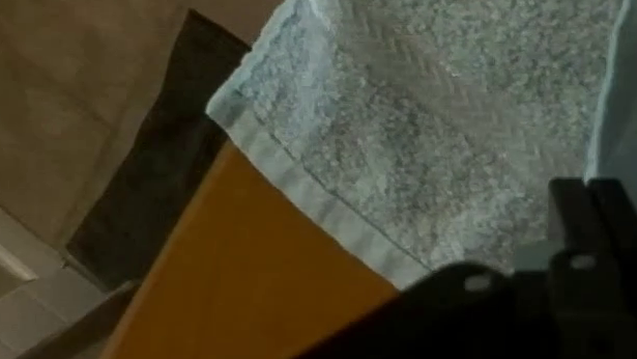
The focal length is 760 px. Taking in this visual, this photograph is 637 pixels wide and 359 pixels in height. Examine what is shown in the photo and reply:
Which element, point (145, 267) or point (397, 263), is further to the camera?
point (145, 267)

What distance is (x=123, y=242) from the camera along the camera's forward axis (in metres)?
1.641

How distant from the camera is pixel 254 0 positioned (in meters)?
1.348

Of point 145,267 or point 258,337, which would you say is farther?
point 145,267

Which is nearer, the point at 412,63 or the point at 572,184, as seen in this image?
the point at 572,184

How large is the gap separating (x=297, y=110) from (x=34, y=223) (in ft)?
5.272

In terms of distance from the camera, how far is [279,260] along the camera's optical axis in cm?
29.9

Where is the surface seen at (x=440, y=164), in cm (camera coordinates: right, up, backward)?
(4.1, 0.5, -25.4)

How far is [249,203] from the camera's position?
0.975 ft

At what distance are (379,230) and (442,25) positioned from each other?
3.06 inches

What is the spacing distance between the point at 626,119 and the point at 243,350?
18.5 centimetres

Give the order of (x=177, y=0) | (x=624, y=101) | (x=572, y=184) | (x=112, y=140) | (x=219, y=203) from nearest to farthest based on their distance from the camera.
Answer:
(x=572, y=184)
(x=624, y=101)
(x=219, y=203)
(x=177, y=0)
(x=112, y=140)

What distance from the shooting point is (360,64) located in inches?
9.82

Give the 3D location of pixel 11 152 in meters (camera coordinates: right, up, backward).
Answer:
(-0.625, 0.061, -1.721)

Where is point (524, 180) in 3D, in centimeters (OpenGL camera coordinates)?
(6.8, 0.0, -24.3)

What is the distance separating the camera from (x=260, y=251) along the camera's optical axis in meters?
0.301

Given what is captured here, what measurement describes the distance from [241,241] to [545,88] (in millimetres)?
134

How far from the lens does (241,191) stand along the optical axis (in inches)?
11.70

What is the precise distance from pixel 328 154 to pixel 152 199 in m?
1.343

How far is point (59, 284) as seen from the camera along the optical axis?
64.61 inches

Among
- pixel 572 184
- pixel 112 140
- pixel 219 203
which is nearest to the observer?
pixel 572 184

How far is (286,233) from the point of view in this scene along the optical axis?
11.54 inches

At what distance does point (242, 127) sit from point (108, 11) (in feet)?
4.251
